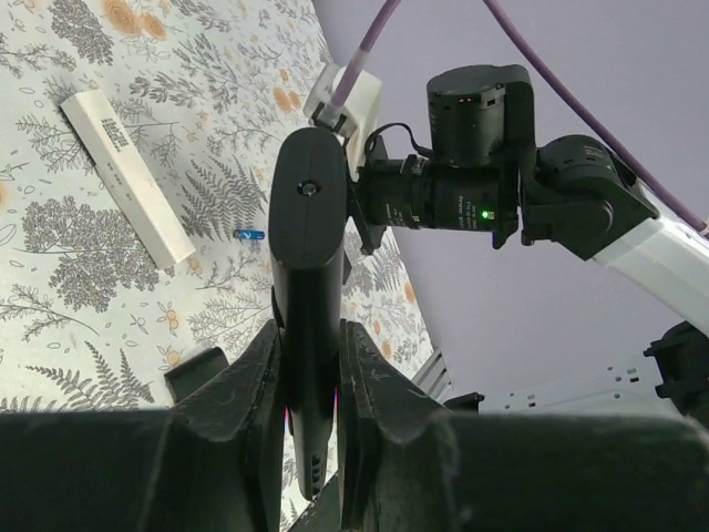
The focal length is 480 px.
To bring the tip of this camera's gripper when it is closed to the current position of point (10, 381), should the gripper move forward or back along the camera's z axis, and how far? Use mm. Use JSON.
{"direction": "forward", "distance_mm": 128}

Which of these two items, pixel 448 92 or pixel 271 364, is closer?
pixel 271 364

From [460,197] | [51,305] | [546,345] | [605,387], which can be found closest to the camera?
[51,305]

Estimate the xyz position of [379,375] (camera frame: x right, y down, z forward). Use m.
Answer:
(0.005, 0.022, 0.096)

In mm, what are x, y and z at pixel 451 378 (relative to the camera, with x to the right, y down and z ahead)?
(188, 221, 945)

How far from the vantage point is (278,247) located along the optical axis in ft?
0.27

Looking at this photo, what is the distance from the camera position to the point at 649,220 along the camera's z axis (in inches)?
13.60

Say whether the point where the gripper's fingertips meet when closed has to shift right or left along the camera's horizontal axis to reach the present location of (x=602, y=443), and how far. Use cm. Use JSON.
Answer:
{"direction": "right", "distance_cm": 2.9}

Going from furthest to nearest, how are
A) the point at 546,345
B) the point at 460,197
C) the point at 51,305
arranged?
the point at 546,345
the point at 460,197
the point at 51,305

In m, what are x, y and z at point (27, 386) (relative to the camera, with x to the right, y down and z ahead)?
(-0.206, 0.076, 0.284)

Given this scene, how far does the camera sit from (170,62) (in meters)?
0.49

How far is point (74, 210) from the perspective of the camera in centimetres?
34.8

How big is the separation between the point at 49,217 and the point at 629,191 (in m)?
0.41

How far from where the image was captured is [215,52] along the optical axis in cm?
57.0

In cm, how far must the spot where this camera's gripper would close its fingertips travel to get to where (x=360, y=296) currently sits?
57.3

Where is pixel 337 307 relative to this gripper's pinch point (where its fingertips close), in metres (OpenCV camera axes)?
(0.008, -0.012, -0.052)

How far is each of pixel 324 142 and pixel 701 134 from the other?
818 mm

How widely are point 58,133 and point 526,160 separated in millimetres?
351

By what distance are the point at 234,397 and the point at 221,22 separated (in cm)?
63.4

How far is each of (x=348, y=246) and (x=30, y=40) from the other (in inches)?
18.47

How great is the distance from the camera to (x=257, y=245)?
53.3 cm

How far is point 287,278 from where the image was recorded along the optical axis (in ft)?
0.28

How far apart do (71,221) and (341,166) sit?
0.33 m

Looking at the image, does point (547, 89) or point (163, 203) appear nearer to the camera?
point (163, 203)

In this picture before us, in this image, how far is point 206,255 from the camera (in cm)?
45.8

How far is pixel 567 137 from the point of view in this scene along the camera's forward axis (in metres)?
0.37
